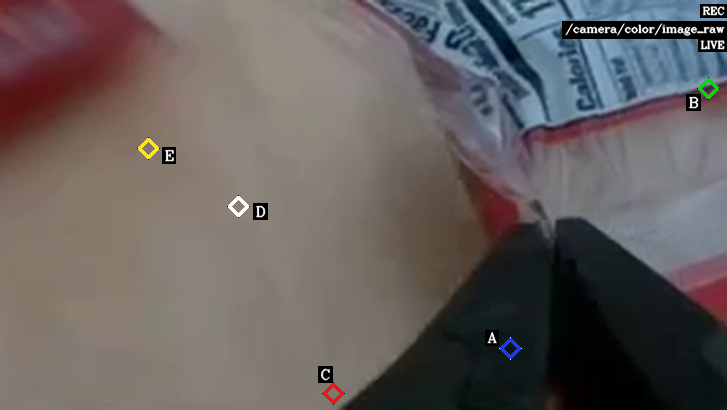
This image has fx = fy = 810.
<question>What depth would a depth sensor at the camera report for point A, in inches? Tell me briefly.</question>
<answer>Roughly 2.7 in from the viewpoint.</answer>
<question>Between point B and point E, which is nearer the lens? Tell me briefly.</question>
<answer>Closer: point B</answer>
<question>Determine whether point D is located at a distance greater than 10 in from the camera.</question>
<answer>no</answer>
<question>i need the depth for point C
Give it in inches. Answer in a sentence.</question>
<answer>I'd estimate 5.3 in.</answer>
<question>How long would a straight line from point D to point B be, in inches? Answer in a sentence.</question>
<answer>I'd say 3.3 in.</answer>
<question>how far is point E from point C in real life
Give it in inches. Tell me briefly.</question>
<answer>Approximately 2.2 in.</answer>
